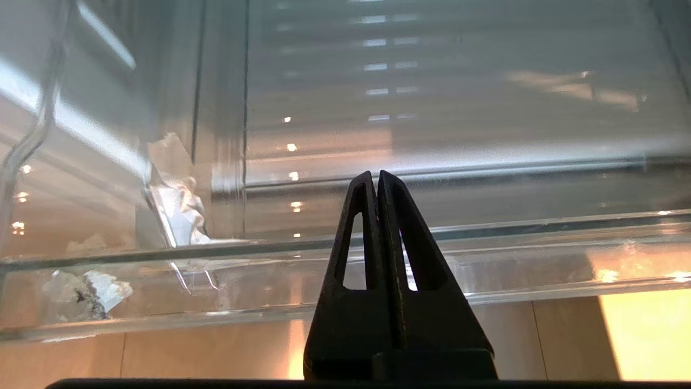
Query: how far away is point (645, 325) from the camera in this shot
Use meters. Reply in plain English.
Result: Roughly 0.99 meters from the viewpoint.
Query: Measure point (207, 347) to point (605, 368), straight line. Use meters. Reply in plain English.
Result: I'd say 1.11 meters.
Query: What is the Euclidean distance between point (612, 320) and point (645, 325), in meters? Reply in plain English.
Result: That's roughly 0.08 meters.
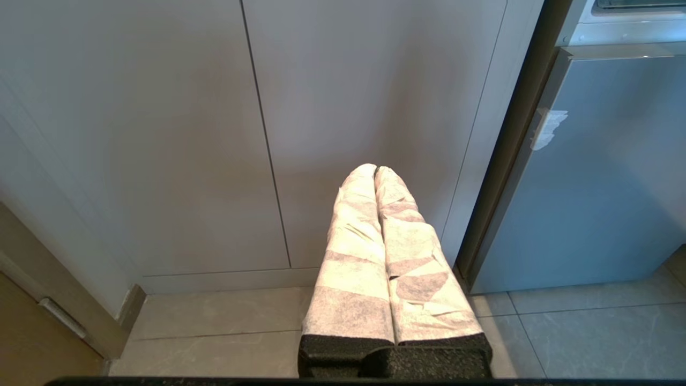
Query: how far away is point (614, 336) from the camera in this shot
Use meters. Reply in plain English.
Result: Roughly 1.04 meters from the viewpoint.
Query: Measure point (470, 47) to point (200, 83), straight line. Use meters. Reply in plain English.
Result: I'd say 0.52 meters.
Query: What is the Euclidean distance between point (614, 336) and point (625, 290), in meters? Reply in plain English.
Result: That's roughly 0.20 meters.
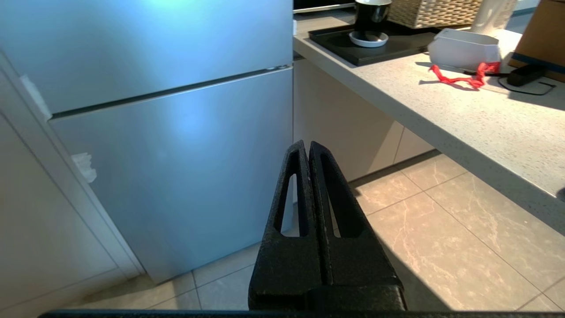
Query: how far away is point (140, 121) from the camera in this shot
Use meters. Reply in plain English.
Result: Roughly 0.73 meters from the viewpoint.
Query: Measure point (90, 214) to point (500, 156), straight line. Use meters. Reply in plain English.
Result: I'd say 1.08 meters.
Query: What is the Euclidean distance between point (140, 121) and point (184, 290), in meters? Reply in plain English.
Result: That's roughly 0.73 meters.
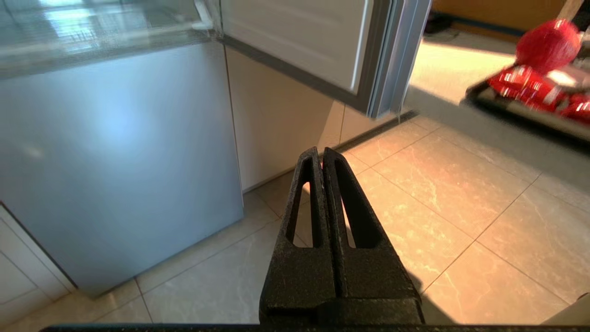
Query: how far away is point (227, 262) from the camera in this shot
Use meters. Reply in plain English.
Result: Roughly 1.16 meters from the viewpoint.
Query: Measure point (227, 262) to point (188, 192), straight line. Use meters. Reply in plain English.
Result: I'd say 0.32 meters.
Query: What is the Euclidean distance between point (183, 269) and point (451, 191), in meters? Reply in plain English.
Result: That's roughly 1.26 meters.
